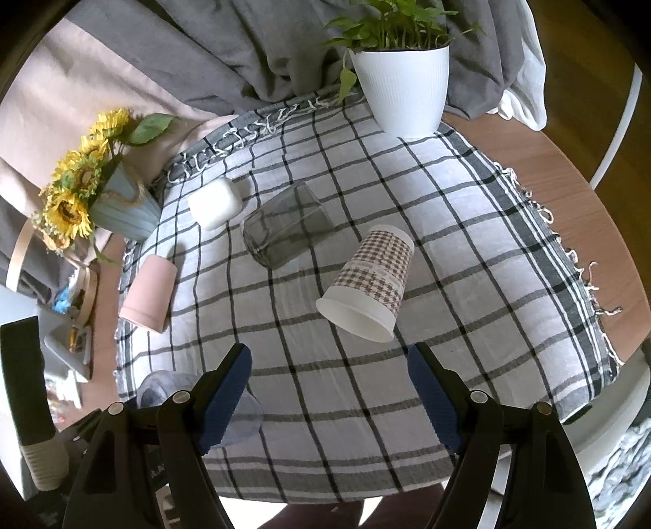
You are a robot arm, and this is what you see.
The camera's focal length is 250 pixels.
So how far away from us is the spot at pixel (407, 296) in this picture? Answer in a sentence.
I'd estimate 0.240 meters.
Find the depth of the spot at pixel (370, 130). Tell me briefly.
Around 0.351 meters.
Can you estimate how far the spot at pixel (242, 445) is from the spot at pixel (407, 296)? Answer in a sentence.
It's about 0.242 meters.
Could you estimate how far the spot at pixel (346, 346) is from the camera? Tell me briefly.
Roughly 0.238 meters.
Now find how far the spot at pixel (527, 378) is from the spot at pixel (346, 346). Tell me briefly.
Looks like 0.190 meters.
